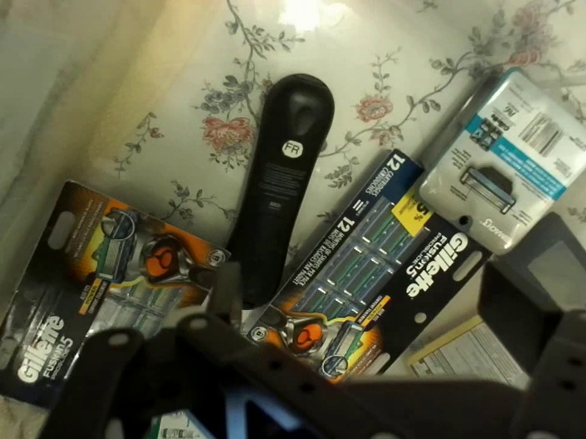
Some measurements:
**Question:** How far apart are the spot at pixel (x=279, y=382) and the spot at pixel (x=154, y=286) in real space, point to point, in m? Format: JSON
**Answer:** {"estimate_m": 0.285}

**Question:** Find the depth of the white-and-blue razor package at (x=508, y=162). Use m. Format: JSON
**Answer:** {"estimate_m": 0.328}

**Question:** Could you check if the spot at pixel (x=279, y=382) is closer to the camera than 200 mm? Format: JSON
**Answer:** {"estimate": true}

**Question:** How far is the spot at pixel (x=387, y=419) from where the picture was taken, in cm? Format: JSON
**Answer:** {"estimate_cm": 7.6}

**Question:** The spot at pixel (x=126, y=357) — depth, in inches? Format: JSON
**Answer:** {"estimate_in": 3.9}

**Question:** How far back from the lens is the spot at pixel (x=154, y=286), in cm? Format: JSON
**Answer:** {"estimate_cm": 34.9}

